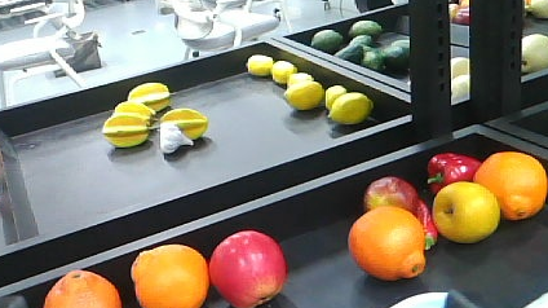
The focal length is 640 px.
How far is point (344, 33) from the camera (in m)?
1.72
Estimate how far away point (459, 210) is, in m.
0.81
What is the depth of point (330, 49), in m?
1.65
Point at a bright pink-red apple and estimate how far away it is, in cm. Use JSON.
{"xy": [247, 264], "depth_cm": 75.3}
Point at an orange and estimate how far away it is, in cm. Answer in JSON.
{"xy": [84, 307], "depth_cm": 73.9}
